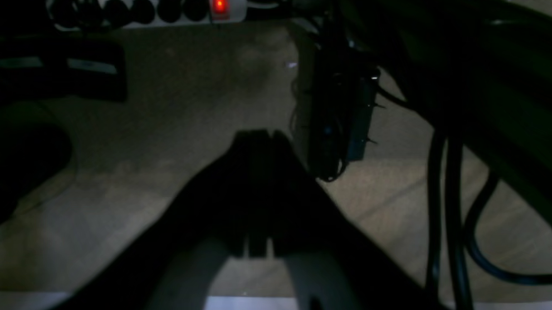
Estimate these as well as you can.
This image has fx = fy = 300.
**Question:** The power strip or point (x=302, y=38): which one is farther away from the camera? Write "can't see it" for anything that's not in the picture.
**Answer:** Point (x=302, y=38).

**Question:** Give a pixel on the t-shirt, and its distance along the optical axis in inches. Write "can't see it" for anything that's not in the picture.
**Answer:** can't see it

